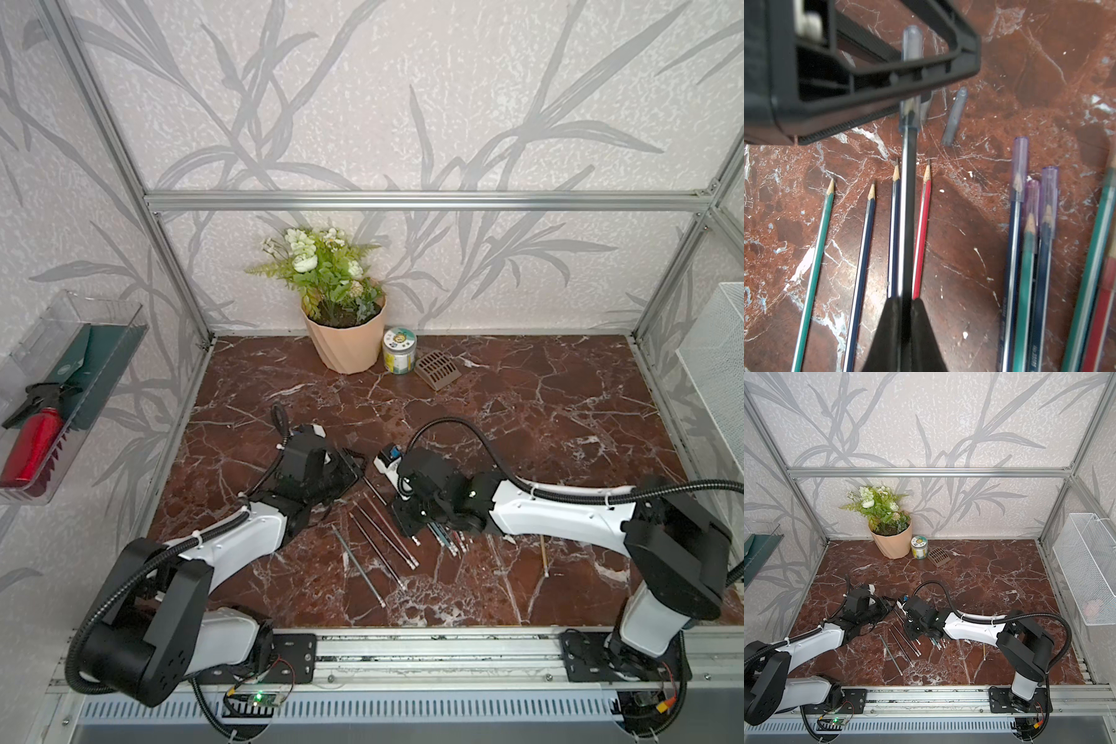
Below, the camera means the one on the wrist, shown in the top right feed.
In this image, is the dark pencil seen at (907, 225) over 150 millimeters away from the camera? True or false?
false

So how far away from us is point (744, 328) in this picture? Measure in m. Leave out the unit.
0.170

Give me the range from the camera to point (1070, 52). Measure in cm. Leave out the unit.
18.1

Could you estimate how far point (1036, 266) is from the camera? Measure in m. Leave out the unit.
0.152

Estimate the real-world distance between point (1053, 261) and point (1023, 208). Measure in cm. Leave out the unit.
3.8

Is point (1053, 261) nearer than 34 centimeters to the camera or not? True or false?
true

